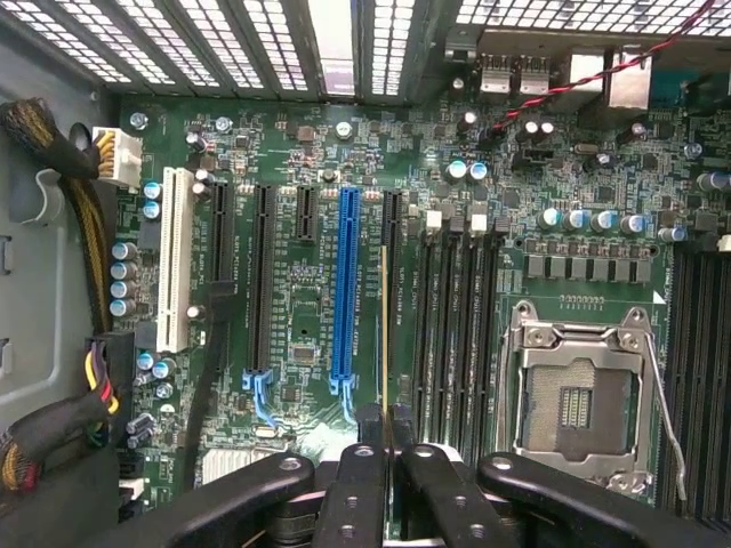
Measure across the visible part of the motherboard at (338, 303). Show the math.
True size ≈ 27.1 cm
Opposite edges: (114, 301), (668, 307)
Size in pixels = √((668 − 114)² + (307 − 301)²) = 554 px
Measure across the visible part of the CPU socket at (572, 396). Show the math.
True size ≈ 7.6 cm
Opposite edges: (499, 393), (651, 400)
Size in pixels = √((651 − 499)² + (400 − 393)²) = 152 px
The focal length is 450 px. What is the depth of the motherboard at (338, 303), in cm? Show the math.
Distance from the camera = focal length × true size / size in pixels = 450 × 27.1 / 554 = 22.0 cm
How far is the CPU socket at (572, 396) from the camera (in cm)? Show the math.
Distance from the camera = focal length × true size / size in pixels = 450 × 7.6 / 152 = 22.5 cm
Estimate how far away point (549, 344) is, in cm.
21.9
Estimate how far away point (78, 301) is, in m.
0.207
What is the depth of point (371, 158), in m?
0.220
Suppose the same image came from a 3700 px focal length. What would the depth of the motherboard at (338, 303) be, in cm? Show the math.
Distance from the camera = focal length × true size / size in pixels = 3700 × 27.1 / 554 = 181.0 cm
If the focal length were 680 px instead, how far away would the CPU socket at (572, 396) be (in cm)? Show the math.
Distance from the camera = focal length × true size / size in pixels = 680 × 7.6 / 152 = 34.0 cm
